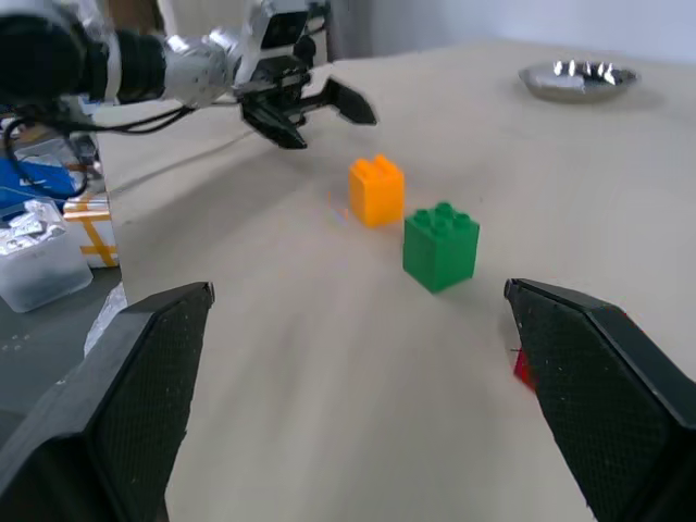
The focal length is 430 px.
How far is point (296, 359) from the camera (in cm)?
22.3
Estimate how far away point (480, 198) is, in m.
0.341
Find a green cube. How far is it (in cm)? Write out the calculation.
Pixel: (440, 236)
Opposite edges: (438, 291), (443, 203)
Size in pixels = √((443 − 438)² + (291 − 203)²) = 88 px
Physical size ≈ 5.2 cm
Distance = focal length × physical size ÷ size in pixels = 430 × 5.2 ÷ 88 = 25.4 cm
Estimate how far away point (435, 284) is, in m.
0.250
